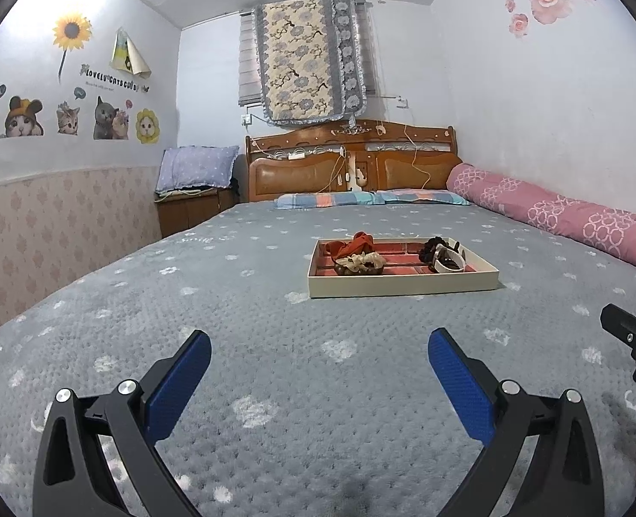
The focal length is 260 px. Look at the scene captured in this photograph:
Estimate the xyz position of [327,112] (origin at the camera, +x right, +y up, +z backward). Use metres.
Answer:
(0.077, 1.173, -1.899)

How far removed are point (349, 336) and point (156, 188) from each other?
7.067ft

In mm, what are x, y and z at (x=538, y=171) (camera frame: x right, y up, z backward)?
(1205, 474, -1013)

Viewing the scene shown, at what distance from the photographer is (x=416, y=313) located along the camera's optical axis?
1.129 feet

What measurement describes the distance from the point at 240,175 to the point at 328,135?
80.2cm

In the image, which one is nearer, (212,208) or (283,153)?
(212,208)

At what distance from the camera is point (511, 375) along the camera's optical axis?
196 millimetres

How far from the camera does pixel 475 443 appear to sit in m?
0.136

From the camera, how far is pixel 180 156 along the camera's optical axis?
73.35 inches

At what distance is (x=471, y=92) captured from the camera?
1496mm

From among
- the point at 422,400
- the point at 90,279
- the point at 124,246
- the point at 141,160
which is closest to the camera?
the point at 422,400

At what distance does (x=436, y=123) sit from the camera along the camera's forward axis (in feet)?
6.364

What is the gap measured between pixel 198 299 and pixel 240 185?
6.160 ft

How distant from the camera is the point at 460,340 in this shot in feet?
0.892

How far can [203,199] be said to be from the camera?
5.962 feet

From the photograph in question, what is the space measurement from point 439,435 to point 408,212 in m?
1.250

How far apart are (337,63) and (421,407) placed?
2383 mm

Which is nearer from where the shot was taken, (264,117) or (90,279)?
(90,279)

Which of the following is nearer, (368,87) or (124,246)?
(124,246)

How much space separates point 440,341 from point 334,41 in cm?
249.8

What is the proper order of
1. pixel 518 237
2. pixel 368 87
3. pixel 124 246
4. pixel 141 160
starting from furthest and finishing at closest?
pixel 368 87 > pixel 141 160 > pixel 124 246 > pixel 518 237

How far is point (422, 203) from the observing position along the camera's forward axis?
5.218 feet

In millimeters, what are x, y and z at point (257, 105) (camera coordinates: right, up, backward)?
(-530, 1324, -1985)
